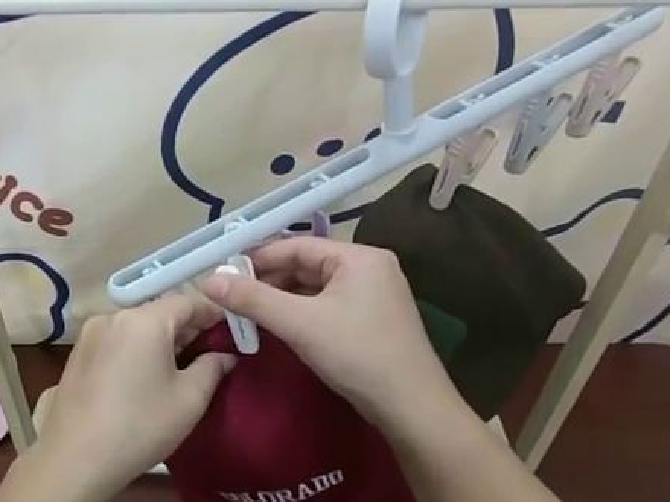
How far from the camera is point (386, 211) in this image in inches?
21.29

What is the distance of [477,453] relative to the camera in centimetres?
34.1

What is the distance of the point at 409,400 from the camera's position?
13.58 inches

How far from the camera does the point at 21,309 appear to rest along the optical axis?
646mm

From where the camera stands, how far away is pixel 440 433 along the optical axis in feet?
1.118

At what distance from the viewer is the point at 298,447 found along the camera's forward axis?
1.343 ft

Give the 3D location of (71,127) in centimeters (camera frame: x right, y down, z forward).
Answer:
(-20.2, -10.8, 55.6)

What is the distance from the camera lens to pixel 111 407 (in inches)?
12.43

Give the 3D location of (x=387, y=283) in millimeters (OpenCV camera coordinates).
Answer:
(25, 18, 369)

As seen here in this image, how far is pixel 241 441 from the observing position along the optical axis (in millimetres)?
402

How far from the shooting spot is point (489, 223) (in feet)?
1.659

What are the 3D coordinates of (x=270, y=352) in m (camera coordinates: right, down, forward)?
(-0.034, 0.062, 0.404)
